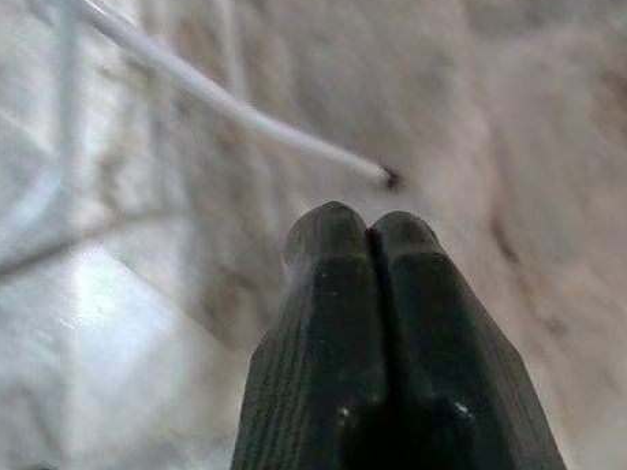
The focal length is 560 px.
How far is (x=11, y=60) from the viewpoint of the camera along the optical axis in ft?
2.78

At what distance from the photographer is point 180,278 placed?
0.75 meters

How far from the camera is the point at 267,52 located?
84.1 cm

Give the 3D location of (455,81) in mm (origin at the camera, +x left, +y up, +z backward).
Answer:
(-214, 232, -826)

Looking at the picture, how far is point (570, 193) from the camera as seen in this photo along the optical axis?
79.1 cm

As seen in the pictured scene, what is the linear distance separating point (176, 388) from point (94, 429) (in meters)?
0.11

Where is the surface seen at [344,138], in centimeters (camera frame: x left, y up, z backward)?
(-4.6, 14.1, -80.7)

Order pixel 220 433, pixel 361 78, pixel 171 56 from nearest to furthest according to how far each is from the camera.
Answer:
pixel 171 56 → pixel 220 433 → pixel 361 78

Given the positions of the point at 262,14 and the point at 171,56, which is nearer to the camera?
the point at 171,56

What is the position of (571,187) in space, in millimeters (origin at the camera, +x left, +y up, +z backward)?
(-374, 68, -793)

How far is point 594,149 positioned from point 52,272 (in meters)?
0.79

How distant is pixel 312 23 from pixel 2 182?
1.684ft

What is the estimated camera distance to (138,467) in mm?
691

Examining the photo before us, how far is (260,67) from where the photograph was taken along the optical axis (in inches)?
32.86

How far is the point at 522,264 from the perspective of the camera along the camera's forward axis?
2.497 feet

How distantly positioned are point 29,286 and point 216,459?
34.6 cm

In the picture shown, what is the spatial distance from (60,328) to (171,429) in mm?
202

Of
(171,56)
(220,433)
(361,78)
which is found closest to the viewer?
(171,56)

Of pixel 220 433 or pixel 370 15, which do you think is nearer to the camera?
pixel 220 433

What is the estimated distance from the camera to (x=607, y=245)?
776mm

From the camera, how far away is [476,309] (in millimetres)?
70

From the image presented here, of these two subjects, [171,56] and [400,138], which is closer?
[171,56]

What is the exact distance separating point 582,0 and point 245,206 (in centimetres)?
61.7
